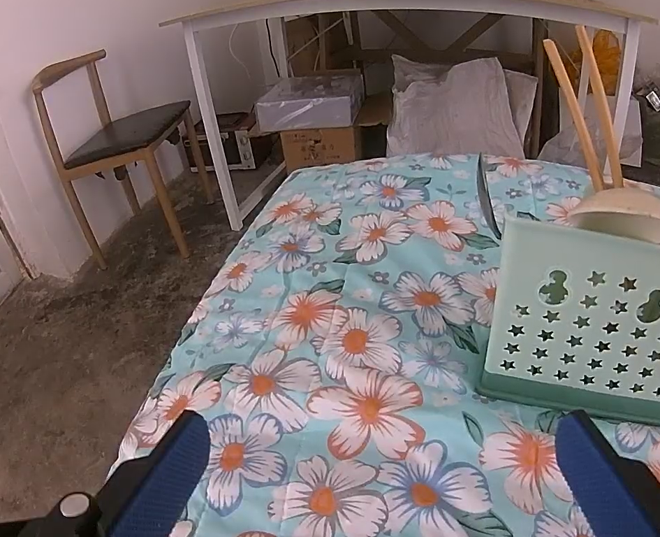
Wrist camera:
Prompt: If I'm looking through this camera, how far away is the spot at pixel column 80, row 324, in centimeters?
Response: I'd say 114.4 cm.

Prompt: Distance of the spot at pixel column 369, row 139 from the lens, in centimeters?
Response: It's about 139.4 cm away.

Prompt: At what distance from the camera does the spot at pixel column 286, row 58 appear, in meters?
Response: 1.537 m from the camera.

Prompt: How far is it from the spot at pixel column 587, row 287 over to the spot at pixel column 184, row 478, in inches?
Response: Close to 8.0 in.

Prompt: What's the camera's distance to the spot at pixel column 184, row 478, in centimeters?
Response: Close to 8.5 cm.

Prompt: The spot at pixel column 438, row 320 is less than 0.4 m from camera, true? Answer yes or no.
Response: yes

